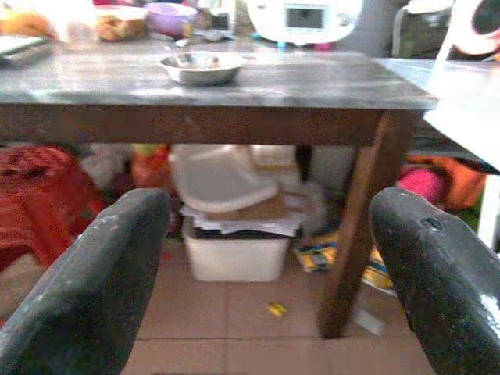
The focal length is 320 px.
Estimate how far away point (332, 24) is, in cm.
80.0
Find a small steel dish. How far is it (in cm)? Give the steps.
Pixel: (193, 72)
Edge pixels: (166, 68), (239, 68)
Size in the image = 239 − 166 = 73 px
True size ≈ 11.3 cm
Distance from the camera = focal length × true size / size in the image = 320 × 11.3 / 73 = 49.5 cm
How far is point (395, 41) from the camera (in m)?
0.93
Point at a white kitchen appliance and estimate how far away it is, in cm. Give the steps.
Pixel: (301, 23)
Edge pixels: (252, 22), (356, 22)
Size in the image = 356 − 252 = 104 px
True size ≈ 26.4 cm
Distance from the camera = focal length × true size / size in the image = 320 × 26.4 / 104 = 81.2 cm
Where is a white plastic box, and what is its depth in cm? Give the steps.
Pixel: (235, 257)
Edge pixels: (186, 247), (283, 266)
Size in the image = √((283 − 186)² + (266 − 247)²) = 99 px
True size ≈ 31.9 cm
Distance from the camera = focal length × true size / size in the image = 320 × 31.9 / 99 = 103.1 cm
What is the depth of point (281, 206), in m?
1.00
